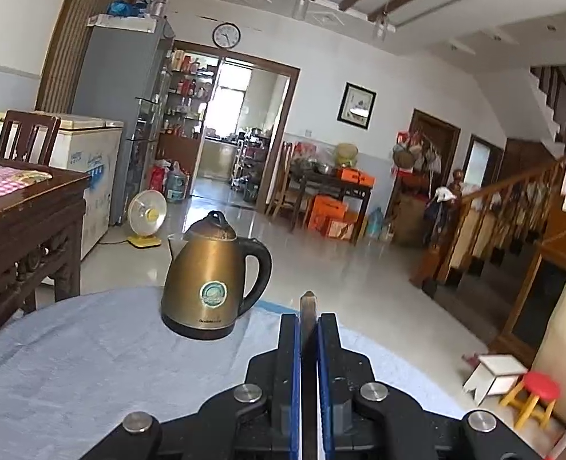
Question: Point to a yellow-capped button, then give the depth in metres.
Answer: No yellow-capped button visible.

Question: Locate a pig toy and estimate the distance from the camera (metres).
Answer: No pig toy in view.

Question: Give a pixel on a bronze electric kettle, and its distance along the optical axis in metres.
Answer: <212, 282>, 0.63m

Question: Find a blue-grey cloth and give the pixel.
Answer: <74, 385>

